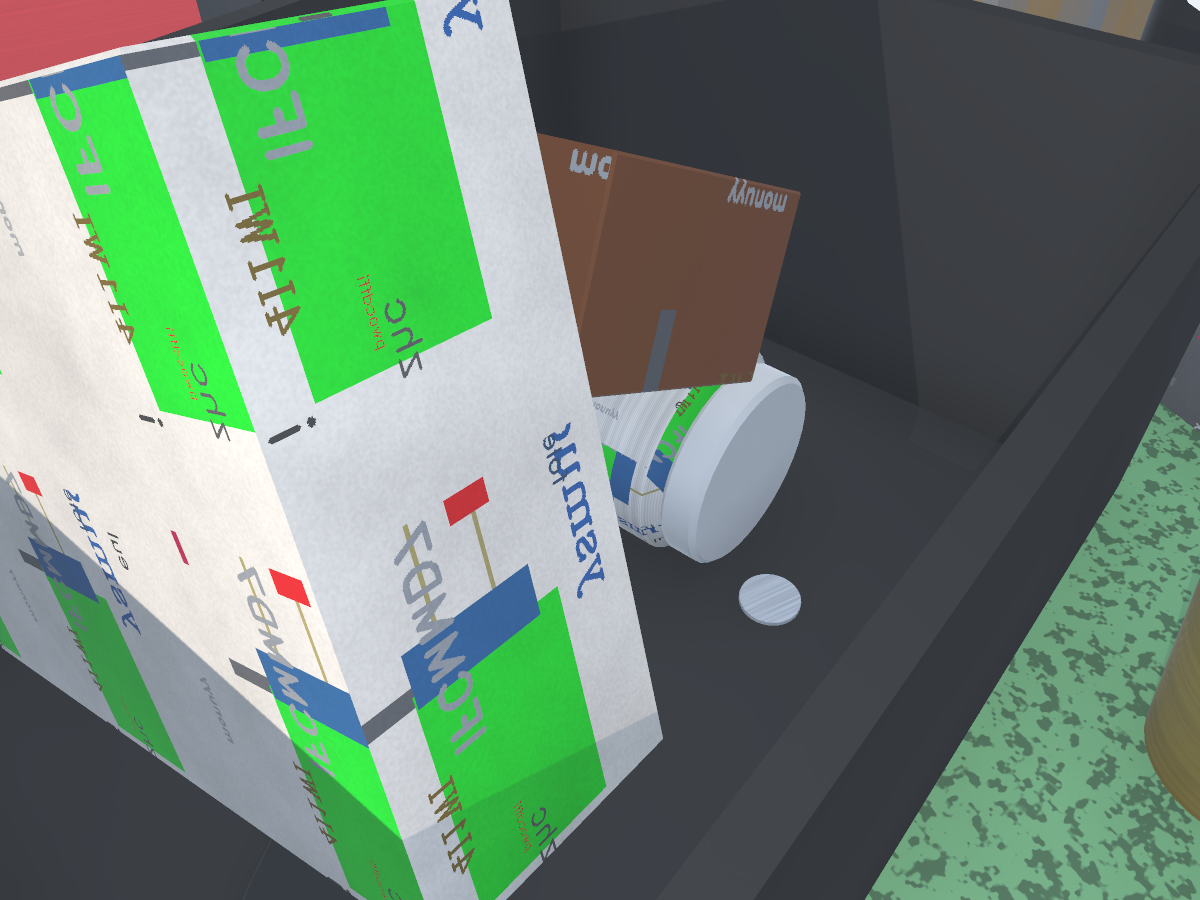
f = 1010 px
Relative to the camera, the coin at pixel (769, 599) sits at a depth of 37cm.
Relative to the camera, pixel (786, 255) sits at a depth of 45cm.
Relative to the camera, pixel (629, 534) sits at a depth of 39cm.
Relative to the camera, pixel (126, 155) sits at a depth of 12cm.
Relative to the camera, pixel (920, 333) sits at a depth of 43cm.
